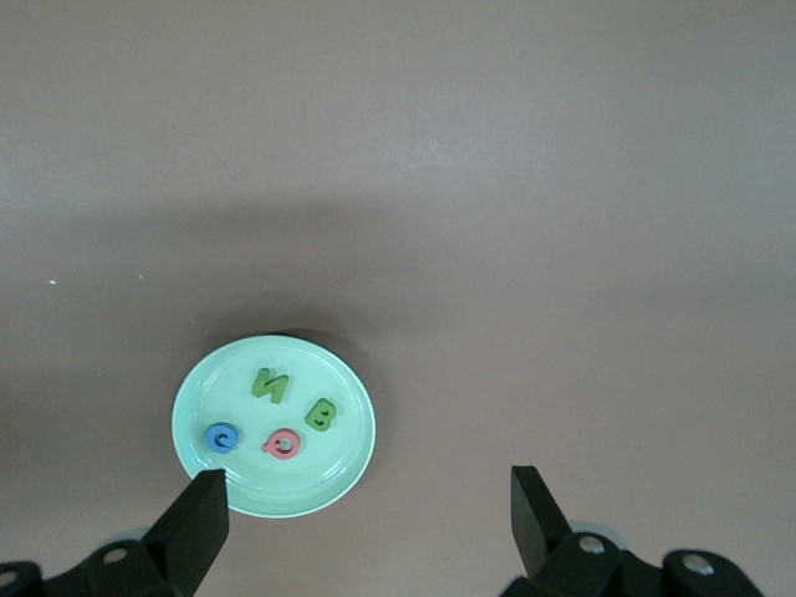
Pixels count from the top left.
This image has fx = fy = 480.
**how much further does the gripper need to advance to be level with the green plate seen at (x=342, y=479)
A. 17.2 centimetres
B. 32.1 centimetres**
B.

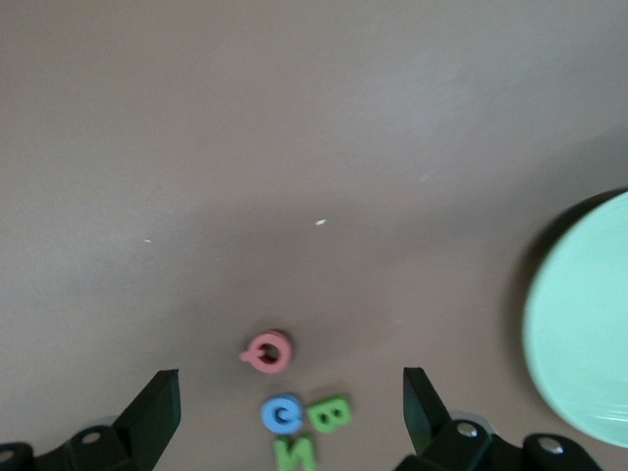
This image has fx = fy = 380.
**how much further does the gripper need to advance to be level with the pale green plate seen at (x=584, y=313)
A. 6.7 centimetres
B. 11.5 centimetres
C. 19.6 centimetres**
B.

